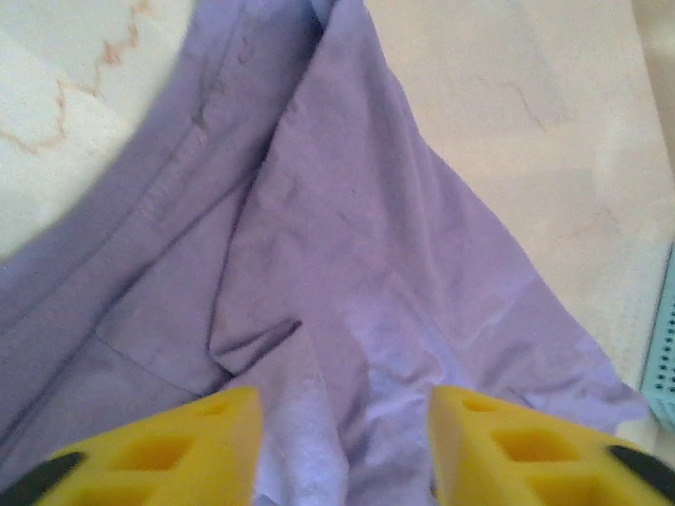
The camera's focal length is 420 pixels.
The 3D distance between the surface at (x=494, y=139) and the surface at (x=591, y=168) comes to 19.8 cm.
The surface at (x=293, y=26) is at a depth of 19.2 cm.
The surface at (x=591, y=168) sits 43.7 cm from the camera.
